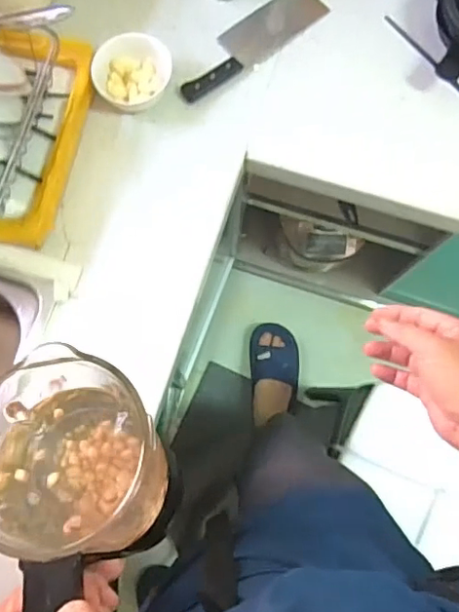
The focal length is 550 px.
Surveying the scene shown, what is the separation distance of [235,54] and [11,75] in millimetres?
323

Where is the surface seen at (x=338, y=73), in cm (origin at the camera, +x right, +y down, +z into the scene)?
(16.2, -34.5, 80.2)

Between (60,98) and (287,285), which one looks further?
(287,285)

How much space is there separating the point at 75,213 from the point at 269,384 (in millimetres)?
731

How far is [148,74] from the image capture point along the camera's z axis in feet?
2.520

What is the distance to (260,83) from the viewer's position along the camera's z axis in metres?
0.788

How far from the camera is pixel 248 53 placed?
800 mm

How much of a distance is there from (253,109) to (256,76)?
4.9cm

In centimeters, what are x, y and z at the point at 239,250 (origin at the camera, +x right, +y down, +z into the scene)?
(2.4, -14.3, 140.9)

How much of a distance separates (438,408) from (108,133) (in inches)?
22.28

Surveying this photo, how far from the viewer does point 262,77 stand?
0.788m

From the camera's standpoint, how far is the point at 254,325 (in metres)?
1.426

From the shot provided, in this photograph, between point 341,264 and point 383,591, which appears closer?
point 383,591

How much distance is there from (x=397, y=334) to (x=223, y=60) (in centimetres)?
50.2

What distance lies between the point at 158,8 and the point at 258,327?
2.598ft

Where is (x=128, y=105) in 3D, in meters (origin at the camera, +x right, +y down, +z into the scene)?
(-0.144, -0.285, 0.758)

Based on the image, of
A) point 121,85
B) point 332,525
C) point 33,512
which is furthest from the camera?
point 121,85

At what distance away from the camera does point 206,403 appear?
1411 mm

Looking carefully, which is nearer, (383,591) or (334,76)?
(383,591)

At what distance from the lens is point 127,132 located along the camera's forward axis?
0.775m

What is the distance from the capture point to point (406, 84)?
79.7 cm

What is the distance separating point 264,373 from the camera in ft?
4.411

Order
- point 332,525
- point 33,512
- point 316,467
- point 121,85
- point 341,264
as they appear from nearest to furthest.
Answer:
1. point 33,512
2. point 332,525
3. point 316,467
4. point 121,85
5. point 341,264
